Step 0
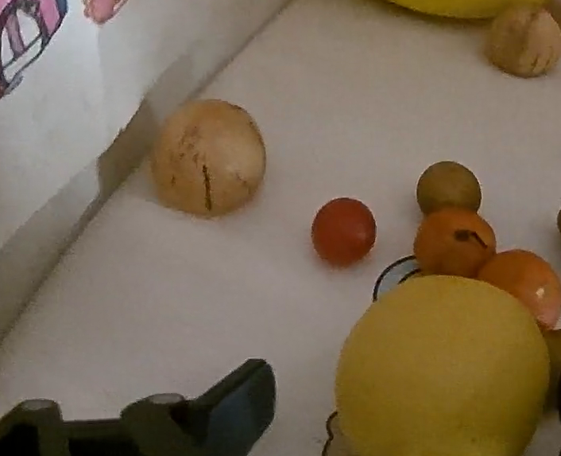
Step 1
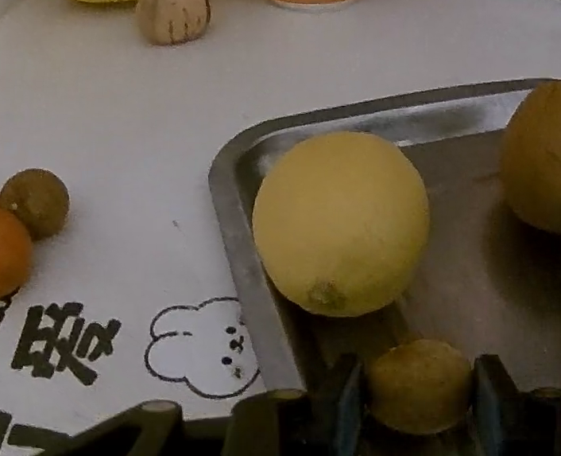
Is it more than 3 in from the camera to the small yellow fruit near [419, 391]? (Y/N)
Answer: Y.
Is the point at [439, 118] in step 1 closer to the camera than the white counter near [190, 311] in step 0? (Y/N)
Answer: N.
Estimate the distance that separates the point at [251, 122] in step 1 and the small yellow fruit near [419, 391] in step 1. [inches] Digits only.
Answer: 7
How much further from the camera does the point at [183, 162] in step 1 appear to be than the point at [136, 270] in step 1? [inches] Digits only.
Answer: 2
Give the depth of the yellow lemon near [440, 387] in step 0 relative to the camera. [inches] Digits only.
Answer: 5
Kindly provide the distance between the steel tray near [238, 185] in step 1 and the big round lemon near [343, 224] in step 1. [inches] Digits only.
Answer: 3
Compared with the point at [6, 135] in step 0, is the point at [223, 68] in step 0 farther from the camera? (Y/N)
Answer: Y.
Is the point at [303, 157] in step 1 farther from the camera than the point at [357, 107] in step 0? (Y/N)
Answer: N.
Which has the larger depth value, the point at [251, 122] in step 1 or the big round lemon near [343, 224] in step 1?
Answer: point at [251, 122] in step 1
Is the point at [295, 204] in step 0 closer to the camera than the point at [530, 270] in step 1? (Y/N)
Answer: N.
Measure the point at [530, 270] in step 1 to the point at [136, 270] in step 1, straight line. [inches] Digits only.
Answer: 6
